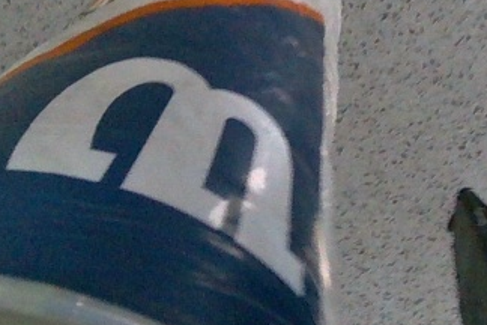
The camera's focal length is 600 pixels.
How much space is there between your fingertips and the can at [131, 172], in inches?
Approx. 1.8 in

